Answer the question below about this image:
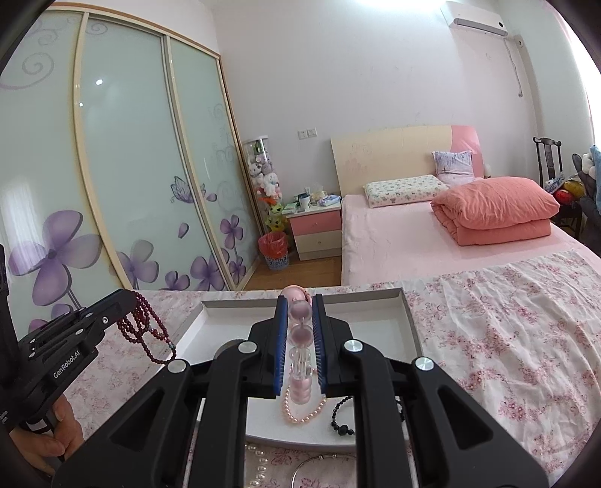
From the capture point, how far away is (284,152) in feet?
6.895

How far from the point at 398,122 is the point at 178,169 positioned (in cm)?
186.6

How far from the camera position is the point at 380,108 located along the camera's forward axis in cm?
176.1

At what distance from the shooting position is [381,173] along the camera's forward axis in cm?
193.1

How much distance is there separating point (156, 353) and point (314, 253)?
5.917 feet

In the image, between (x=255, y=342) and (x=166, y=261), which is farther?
(x=166, y=261)

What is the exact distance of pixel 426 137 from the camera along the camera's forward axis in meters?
1.718

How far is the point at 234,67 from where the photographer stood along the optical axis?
1.794 metres

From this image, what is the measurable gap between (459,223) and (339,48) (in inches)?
74.55

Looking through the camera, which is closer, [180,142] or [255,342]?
[255,342]

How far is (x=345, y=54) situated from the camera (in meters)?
1.595

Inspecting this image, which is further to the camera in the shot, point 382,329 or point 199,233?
point 199,233

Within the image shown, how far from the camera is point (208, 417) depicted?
0.041 meters

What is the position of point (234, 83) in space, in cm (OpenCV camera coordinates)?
(-66.0, -162.7, 186.9)

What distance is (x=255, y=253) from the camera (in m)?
2.248

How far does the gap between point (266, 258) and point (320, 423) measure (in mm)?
1909

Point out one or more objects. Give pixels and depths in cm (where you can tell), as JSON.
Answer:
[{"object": "white tray", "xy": [407, 322], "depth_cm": 25.2}, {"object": "black bead bracelet", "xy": [340, 417]}, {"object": "white pearl strand", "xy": [261, 468]}, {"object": "thin metal bangle", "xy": [319, 464]}, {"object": "small pink pearl bracelet", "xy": [302, 411]}]

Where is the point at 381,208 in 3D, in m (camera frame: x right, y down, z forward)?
(0.587, -0.255, 1.596)
